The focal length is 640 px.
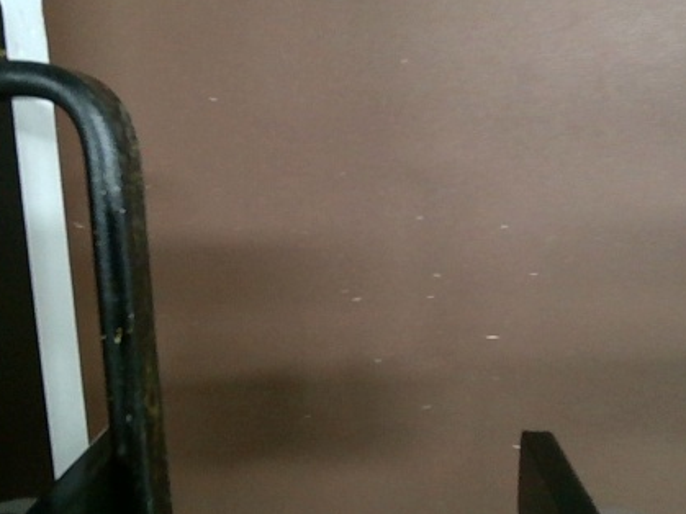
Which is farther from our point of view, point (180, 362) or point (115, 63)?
point (180, 362)

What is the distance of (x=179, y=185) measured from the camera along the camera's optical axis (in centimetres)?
28.3

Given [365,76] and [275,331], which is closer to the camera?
[365,76]

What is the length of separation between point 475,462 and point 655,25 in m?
0.208

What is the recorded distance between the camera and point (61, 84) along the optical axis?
134 mm

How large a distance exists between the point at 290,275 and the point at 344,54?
9.9 centimetres

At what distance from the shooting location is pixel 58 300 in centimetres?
19.9

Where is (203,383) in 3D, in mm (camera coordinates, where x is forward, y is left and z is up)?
(298, 64, -58)

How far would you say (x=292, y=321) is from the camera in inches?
11.40

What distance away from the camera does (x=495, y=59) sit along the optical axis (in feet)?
0.862

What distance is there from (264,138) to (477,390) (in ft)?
0.484

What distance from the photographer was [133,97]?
27.8 centimetres

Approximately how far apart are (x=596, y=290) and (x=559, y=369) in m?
0.039

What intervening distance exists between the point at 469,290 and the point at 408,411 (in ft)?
0.206

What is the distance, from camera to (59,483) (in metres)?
0.126

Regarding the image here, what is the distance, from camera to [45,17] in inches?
10.80

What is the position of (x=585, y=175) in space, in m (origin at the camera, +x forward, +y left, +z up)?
(0.267, -0.105, 0.035)

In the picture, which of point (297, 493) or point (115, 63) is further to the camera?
point (297, 493)

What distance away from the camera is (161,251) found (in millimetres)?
289

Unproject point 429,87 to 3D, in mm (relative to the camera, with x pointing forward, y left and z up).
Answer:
(267, -37, 73)

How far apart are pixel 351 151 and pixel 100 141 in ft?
0.522
